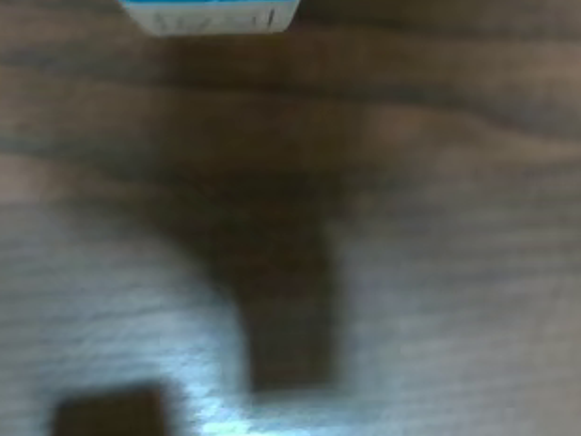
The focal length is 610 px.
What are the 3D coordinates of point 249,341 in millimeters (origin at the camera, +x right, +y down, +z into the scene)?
(-9, 28, 137)

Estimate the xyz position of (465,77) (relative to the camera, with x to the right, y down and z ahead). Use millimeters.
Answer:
(38, -30, 134)

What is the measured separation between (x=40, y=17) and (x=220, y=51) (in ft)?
0.120

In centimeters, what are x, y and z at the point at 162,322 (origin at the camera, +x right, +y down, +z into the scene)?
(-2.9, 2.3, 13.5)

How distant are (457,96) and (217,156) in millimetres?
53

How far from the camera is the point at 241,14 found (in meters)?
0.109

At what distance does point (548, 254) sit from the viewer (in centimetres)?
14.1

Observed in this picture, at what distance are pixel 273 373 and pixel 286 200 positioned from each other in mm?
40

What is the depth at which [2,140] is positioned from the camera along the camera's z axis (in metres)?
0.128

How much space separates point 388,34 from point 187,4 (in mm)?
49

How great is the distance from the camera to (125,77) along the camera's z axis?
0.421ft

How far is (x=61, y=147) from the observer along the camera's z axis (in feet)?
0.423

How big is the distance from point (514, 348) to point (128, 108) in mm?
103

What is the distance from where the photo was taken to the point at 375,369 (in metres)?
0.141

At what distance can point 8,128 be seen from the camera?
0.127 metres

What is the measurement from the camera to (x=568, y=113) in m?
0.137

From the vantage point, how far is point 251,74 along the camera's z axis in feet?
0.428

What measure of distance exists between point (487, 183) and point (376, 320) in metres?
0.039
